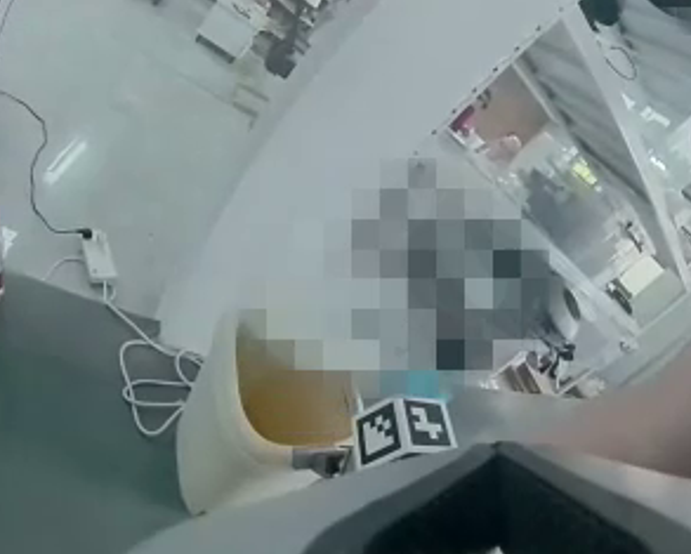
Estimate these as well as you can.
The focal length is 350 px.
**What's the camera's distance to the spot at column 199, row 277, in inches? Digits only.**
29.8

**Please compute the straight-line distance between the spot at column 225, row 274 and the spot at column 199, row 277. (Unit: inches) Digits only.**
2.1

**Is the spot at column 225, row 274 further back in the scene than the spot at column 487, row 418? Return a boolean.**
false

